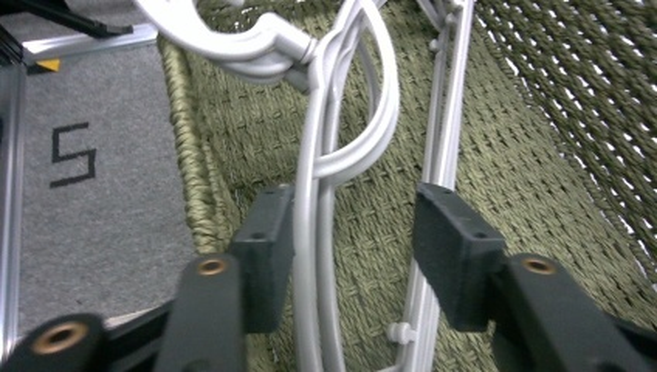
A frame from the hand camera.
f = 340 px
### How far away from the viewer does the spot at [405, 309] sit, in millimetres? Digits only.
209

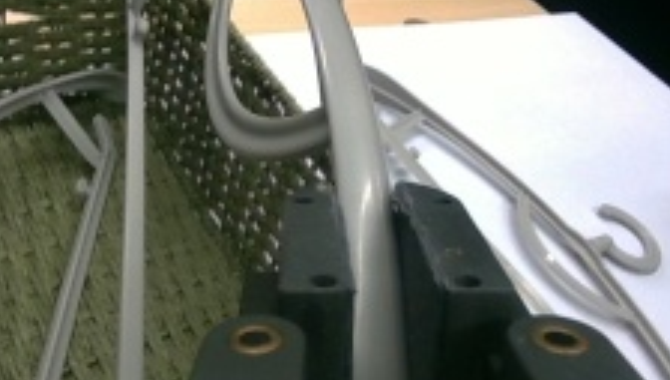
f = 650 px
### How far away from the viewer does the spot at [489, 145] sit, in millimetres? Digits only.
556

